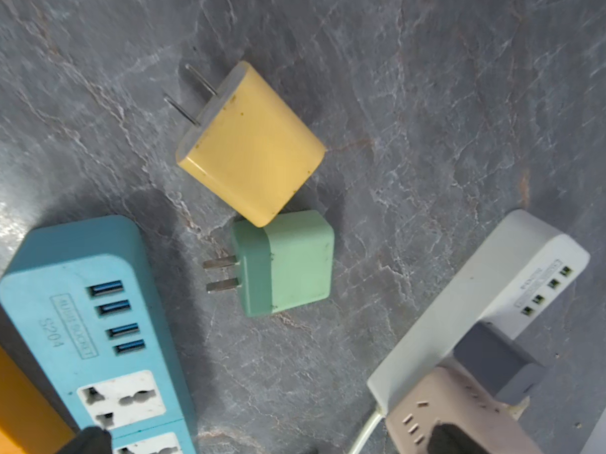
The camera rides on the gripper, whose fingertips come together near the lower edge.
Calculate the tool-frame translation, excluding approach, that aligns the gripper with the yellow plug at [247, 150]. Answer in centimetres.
The gripper should go 0.5 centimetres left and 6.5 centimetres up.

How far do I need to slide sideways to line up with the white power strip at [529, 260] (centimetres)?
Around 15.9 centimetres right.

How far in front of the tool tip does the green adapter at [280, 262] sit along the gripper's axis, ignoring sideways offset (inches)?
2.9 inches along the approach axis.

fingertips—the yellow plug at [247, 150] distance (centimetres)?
I'd put it at 9.1 centimetres.

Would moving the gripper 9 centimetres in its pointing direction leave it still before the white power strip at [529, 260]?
yes

